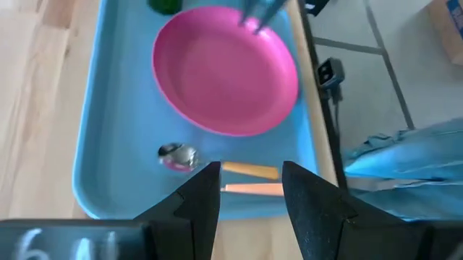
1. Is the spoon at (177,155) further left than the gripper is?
yes
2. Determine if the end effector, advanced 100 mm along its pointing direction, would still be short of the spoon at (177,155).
yes
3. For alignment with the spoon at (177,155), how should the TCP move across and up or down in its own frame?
left 90 mm / down 90 mm
